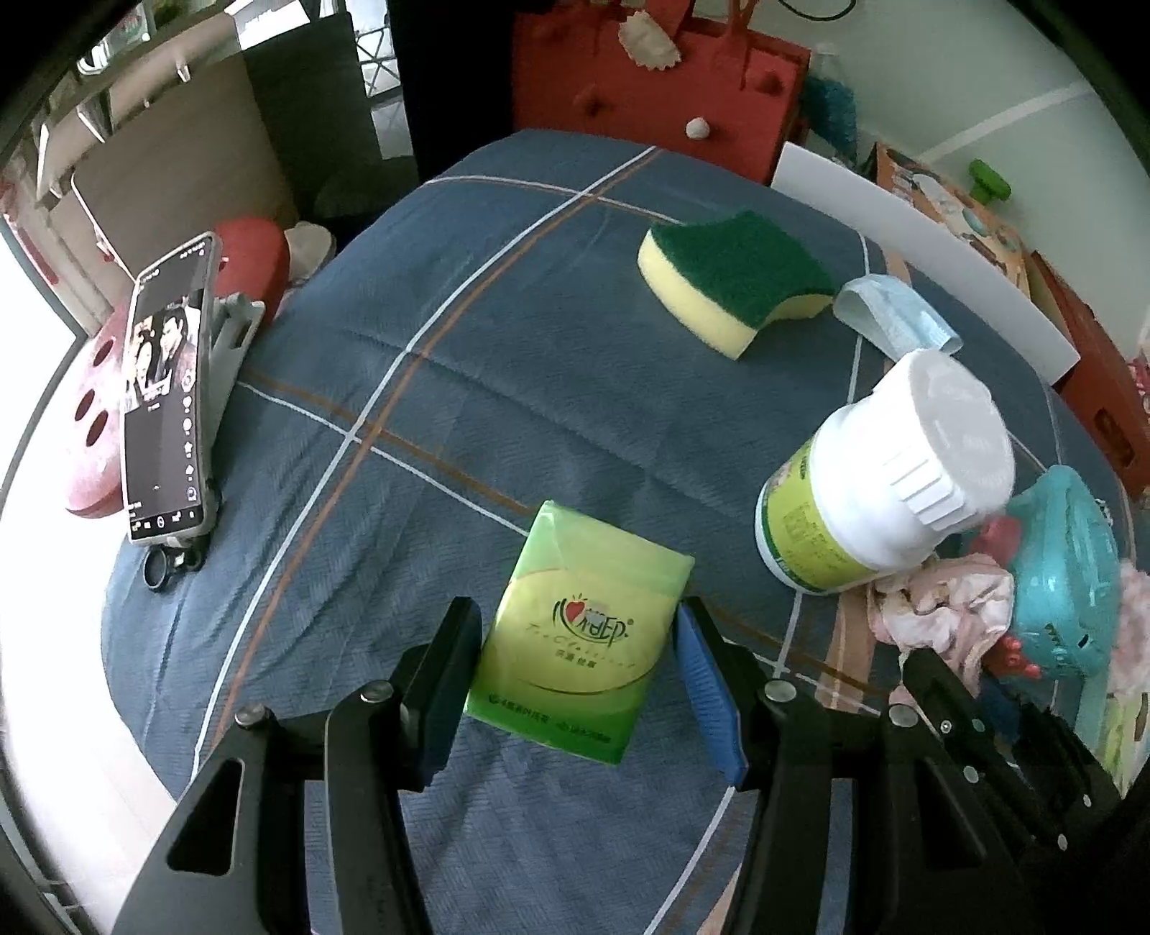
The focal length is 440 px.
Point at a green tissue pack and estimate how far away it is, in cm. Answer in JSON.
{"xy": [583, 634], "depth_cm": 10.9}
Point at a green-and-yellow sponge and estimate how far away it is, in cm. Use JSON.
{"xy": [732, 280], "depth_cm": 17.7}
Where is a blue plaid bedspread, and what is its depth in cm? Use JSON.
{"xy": [502, 358], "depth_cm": 18.9}
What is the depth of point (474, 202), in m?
0.243
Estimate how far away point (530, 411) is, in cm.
18.1
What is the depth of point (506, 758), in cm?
13.5
